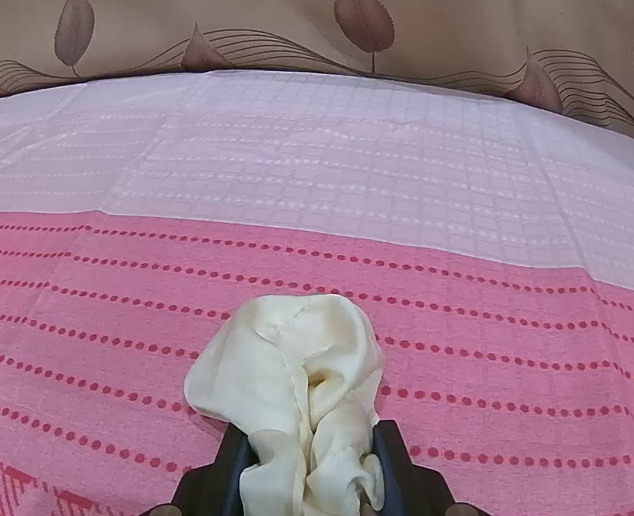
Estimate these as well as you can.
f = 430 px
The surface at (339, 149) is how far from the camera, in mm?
253 millimetres

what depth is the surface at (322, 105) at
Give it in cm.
29.9 centimetres

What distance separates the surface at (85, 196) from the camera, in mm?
222 millimetres

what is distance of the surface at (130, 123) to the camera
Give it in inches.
11.5 inches

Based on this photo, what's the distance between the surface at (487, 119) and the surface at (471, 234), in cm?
14.7 centimetres

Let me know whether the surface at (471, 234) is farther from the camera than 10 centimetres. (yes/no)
yes

